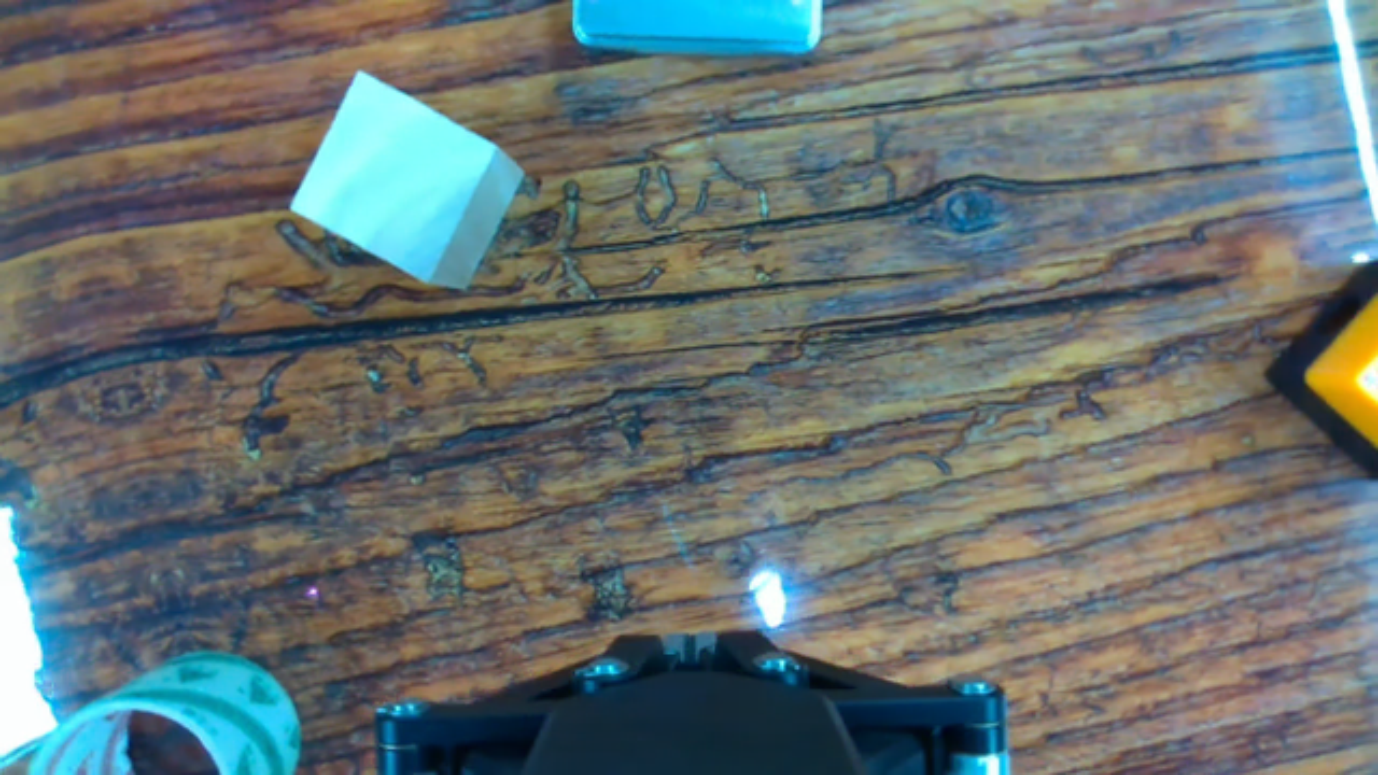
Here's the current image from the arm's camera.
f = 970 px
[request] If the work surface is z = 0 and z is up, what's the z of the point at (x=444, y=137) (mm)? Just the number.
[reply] 59
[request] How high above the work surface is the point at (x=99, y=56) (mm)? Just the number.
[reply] 0
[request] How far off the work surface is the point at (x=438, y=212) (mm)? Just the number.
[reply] 59
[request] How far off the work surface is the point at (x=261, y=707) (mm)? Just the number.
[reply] 23
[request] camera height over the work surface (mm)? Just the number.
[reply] 437
